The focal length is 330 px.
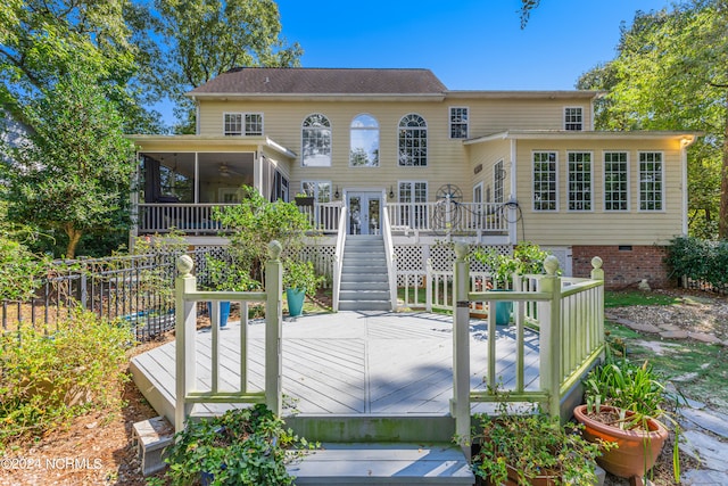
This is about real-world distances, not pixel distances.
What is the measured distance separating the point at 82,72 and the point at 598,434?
1335 cm

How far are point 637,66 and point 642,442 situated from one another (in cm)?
1873

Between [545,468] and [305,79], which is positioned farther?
[305,79]

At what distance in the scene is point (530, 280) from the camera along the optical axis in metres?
4.96

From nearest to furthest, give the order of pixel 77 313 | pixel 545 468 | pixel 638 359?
pixel 545 468 → pixel 77 313 → pixel 638 359

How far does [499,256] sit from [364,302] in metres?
2.92

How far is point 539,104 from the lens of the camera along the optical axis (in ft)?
43.5

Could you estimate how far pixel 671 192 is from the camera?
10102 mm

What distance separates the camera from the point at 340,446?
237cm

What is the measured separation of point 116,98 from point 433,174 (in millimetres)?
13033

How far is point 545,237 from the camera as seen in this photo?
10211 millimetres

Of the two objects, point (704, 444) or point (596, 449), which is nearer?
point (596, 449)

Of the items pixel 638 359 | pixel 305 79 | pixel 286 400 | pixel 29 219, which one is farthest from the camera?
pixel 305 79

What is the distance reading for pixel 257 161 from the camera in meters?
10.3

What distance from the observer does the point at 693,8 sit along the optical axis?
407 inches

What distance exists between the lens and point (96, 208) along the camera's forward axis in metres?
8.81

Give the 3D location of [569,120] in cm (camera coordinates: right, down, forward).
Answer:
(829, -496, 1333)

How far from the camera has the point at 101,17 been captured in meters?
12.4

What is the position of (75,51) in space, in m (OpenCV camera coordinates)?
(-9.70, -6.43, 11.11)

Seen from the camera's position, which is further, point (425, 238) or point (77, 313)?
point (425, 238)

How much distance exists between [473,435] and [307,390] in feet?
4.49

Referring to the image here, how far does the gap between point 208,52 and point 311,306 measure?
1851cm

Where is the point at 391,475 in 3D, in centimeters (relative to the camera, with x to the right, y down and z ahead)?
(17, 144, 205)
